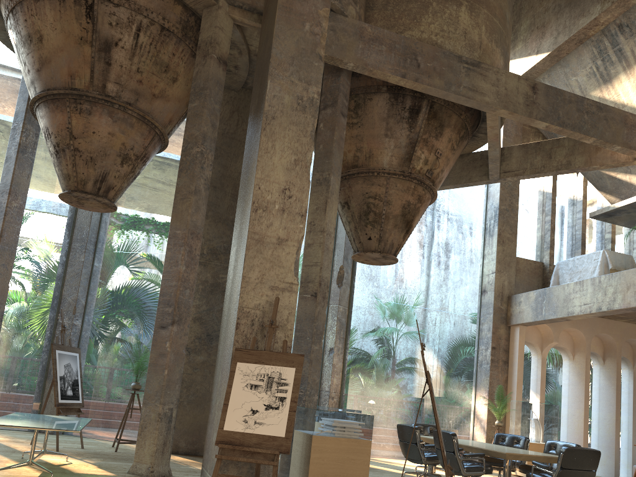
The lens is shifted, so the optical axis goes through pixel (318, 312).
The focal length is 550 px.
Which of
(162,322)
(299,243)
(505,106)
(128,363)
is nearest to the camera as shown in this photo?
(299,243)

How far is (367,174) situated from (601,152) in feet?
14.0

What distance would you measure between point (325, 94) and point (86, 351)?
30.9 meters

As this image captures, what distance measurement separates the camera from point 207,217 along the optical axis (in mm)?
9248

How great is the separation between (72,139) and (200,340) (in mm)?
3623

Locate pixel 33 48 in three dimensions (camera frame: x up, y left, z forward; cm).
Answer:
(361, 390, 747)

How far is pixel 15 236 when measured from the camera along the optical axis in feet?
30.1

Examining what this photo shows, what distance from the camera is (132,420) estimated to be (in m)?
36.1

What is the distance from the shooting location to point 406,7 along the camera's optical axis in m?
8.10

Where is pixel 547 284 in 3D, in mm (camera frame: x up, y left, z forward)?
(675, -5623, 13373)

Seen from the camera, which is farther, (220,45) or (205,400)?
(205,400)

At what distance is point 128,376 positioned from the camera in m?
38.1

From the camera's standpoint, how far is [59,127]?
25.1ft

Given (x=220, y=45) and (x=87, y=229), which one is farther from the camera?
(x=87, y=229)

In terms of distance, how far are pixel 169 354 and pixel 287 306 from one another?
1.87 m

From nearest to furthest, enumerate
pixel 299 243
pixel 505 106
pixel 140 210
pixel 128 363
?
1. pixel 299 243
2. pixel 505 106
3. pixel 128 363
4. pixel 140 210

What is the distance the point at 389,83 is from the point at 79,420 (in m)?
6.65

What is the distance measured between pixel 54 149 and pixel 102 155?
2.32 feet

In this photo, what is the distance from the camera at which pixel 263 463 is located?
481 cm

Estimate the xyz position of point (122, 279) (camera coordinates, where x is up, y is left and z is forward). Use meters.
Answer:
(3.25, 19.23, 53.56)

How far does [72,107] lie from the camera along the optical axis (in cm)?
752

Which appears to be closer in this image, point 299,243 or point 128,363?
point 299,243

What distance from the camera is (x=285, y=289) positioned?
5851 millimetres
